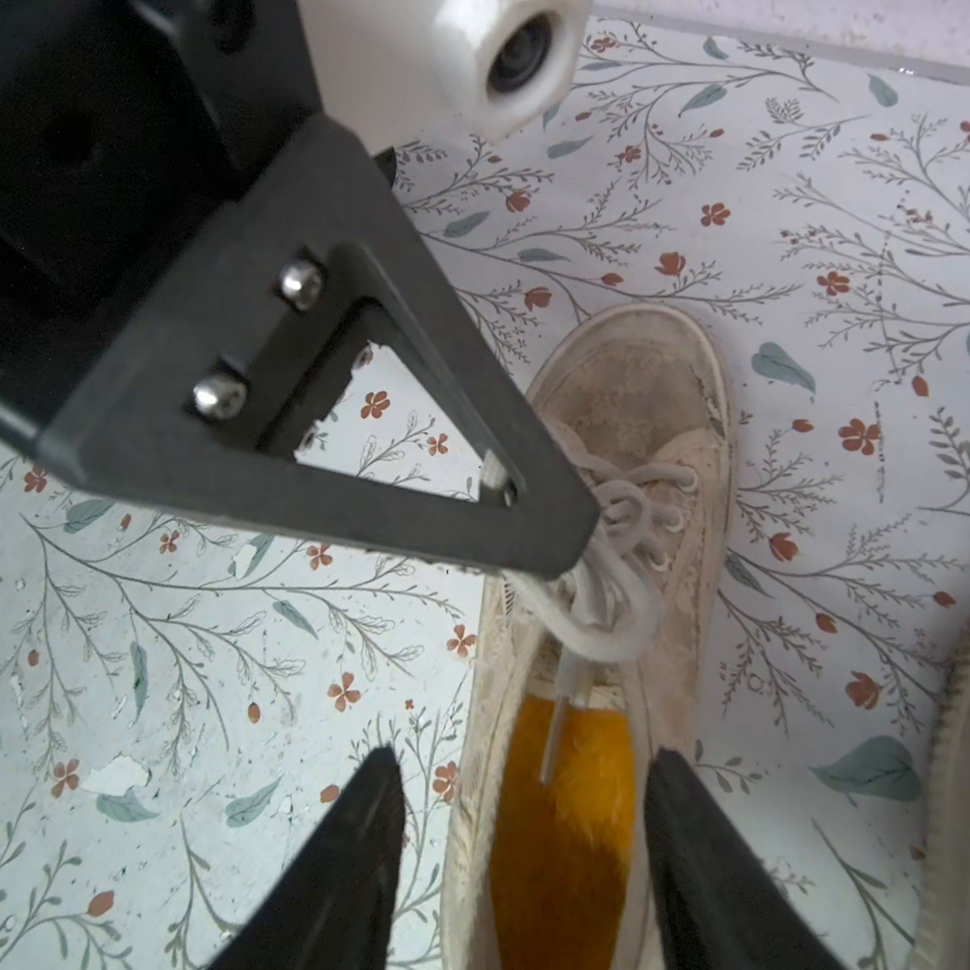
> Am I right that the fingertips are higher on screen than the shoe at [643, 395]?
no
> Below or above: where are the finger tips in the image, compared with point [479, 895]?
above
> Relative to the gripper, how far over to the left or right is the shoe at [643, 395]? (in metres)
right by 0.045 metres
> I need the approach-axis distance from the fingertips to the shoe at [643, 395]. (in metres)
0.139 metres
